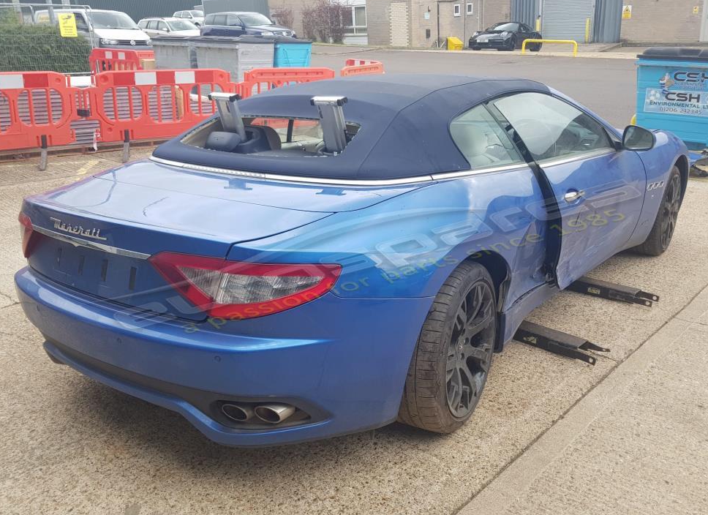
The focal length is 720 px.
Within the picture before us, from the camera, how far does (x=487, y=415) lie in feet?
10.4

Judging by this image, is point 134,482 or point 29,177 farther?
point 29,177

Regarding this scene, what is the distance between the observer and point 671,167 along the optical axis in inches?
194

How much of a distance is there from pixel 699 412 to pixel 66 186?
2.97m

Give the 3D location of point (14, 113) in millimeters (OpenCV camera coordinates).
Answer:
(-3917, -1657, 8369)

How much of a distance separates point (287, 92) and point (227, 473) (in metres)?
1.86

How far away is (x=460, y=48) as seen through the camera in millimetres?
35938

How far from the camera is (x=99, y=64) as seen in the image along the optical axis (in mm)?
14689

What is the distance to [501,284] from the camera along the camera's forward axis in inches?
129

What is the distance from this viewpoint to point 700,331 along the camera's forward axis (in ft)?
13.1

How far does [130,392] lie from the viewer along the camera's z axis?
264 centimetres

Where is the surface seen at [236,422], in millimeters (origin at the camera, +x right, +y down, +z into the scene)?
(-408, 574, 2515)

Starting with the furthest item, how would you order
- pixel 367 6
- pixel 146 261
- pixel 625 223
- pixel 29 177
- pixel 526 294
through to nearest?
pixel 367 6 → pixel 29 177 → pixel 625 223 → pixel 526 294 → pixel 146 261

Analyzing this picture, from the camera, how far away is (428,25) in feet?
134

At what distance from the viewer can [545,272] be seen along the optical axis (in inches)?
144

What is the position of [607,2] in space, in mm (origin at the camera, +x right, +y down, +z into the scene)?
(13282, -13357, 37653)

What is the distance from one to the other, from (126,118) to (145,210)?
23.4ft

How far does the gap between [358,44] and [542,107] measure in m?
40.7

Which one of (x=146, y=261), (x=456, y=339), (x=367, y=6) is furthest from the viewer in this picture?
(x=367, y=6)

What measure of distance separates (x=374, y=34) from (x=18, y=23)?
25934mm

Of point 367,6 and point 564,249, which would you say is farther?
point 367,6

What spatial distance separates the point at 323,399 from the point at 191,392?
0.45 meters

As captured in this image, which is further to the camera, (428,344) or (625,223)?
(625,223)
